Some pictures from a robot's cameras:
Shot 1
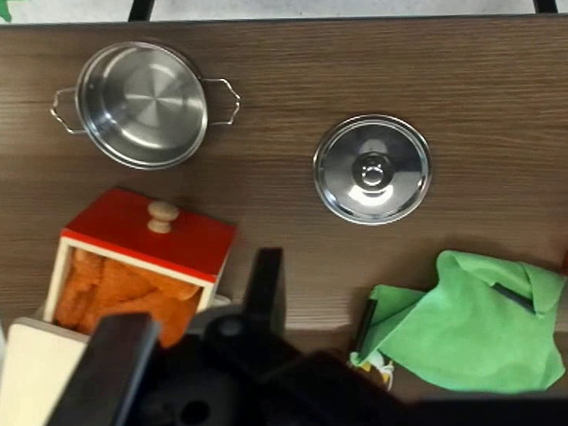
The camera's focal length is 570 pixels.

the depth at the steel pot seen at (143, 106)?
49.1 cm
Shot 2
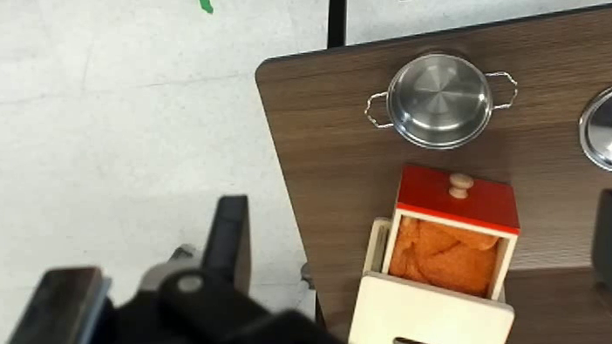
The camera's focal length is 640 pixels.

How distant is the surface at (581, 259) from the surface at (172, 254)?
147.5 cm
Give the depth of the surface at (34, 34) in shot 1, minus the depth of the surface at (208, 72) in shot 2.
-115.6 cm
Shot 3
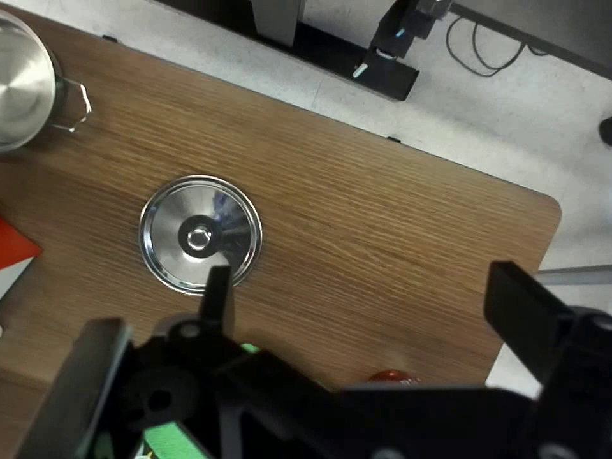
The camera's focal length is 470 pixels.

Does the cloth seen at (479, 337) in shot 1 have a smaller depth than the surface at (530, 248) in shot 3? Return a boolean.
false
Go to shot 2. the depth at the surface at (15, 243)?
213.8 cm
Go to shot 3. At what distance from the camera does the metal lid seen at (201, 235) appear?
38.6 cm
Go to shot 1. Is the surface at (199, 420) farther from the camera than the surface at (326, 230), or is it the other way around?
the surface at (326, 230)
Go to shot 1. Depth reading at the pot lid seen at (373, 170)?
48.7 cm
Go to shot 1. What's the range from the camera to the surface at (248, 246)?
54.4 cm
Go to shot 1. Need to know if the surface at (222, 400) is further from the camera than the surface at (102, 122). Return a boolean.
false
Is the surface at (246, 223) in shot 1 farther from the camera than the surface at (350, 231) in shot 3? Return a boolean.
true
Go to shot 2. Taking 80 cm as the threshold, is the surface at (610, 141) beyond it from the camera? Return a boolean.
false
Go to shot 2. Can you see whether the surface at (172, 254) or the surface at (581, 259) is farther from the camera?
the surface at (172, 254)
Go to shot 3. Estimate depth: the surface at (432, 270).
40.5 cm
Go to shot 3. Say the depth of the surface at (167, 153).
38.4 cm
